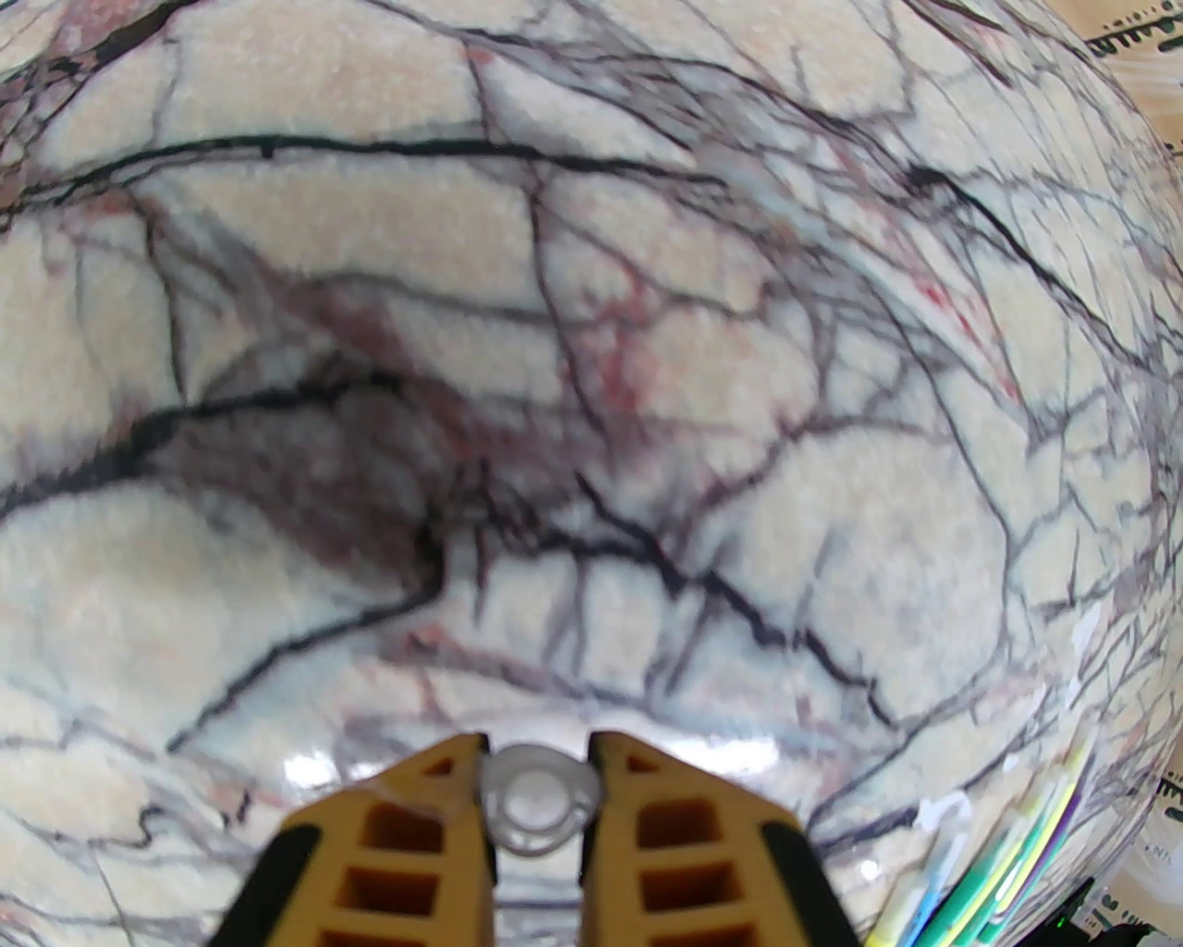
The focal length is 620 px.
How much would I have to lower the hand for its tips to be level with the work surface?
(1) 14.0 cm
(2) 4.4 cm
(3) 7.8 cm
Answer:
(2)
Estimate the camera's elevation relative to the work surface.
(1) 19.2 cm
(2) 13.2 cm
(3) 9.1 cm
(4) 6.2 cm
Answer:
(2)
